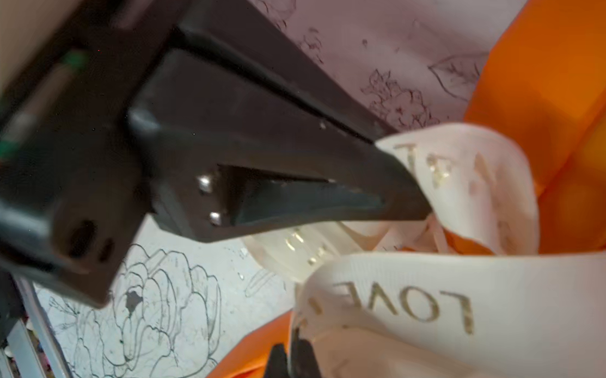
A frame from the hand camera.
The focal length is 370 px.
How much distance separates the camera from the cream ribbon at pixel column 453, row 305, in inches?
3.3 inches from the camera.
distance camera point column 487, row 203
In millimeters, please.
It's roughly 77 millimeters from the lens.
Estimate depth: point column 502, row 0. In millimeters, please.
About 185 millimeters from the camera.
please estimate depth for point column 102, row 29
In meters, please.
About 0.080 meters from the camera.
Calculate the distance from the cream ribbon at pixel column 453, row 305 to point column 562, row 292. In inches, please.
About 0.8 inches apart.
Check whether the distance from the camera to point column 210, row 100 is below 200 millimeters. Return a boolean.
true
